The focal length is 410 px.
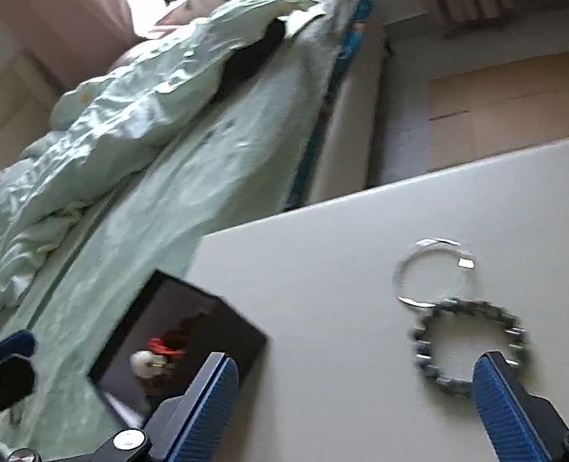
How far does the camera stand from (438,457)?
0.169 meters

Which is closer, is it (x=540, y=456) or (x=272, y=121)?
(x=540, y=456)

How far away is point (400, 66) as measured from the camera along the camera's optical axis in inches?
55.99

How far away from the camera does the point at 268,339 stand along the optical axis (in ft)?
0.945

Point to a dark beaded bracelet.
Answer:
[467,344]

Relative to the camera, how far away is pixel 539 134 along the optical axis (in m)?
0.827

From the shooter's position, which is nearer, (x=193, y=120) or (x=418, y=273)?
(x=418, y=273)

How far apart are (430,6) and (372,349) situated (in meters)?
1.517

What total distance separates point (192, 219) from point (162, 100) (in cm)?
39.4

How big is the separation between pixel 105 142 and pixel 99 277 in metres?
0.344

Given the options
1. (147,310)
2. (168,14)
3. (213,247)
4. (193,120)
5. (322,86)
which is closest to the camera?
(147,310)

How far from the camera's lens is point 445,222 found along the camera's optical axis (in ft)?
0.869

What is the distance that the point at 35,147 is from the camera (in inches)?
52.80

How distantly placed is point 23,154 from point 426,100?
4.897ft

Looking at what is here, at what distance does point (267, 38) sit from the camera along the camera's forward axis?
2.574 feet

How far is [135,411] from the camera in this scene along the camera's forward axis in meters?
0.320

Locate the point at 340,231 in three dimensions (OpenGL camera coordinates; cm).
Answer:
(4.4, 0.0, -32.1)

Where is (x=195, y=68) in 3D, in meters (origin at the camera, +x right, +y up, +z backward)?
(-0.194, 0.337, -0.788)

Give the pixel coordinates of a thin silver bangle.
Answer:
(430, 270)
